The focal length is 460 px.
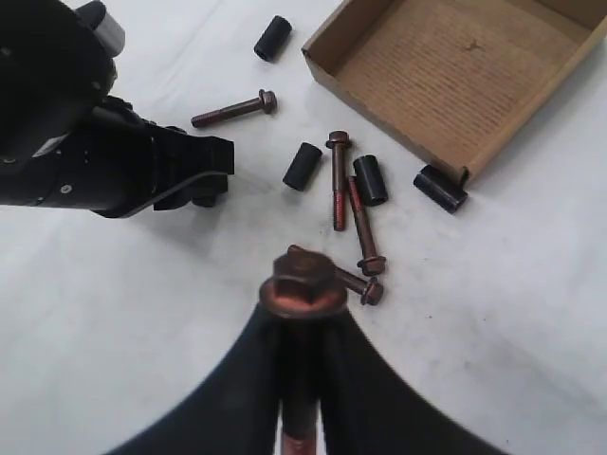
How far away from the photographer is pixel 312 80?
38.0cm

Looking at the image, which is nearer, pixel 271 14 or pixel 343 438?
pixel 343 438

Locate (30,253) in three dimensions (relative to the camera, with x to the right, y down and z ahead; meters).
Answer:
(-0.234, 0.040, 0.400)

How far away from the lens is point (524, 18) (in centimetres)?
34.9

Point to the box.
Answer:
[384, 113]

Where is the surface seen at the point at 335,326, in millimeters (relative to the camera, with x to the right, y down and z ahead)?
(7, 26, 100)

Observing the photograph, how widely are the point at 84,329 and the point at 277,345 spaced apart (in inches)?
12.95

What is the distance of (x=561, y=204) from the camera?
1.019 feet

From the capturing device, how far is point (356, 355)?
0.089 m

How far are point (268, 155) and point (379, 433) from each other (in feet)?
1.042

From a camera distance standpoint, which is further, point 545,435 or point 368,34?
point 368,34

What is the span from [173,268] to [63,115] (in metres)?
0.200

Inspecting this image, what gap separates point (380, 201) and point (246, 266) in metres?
0.112

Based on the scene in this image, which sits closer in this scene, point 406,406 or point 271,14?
point 406,406

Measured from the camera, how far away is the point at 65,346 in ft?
1.207

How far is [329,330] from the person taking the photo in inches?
3.91

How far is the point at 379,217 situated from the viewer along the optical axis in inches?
13.26

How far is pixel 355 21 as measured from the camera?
36.2cm
